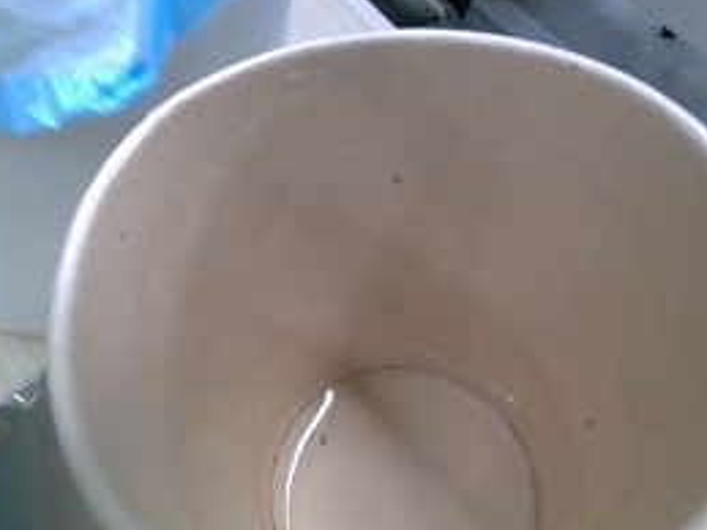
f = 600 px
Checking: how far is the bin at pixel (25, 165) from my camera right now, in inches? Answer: About 8.0 in.
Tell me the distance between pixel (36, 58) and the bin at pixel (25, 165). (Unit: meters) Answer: My estimate is 0.060 m.
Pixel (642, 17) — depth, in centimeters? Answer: Maybe 198.2 cm.
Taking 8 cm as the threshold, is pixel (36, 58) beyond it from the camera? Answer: yes
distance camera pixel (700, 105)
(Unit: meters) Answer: It's about 1.764 m away.
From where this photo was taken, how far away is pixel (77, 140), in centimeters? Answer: 19.9 cm, roughly.
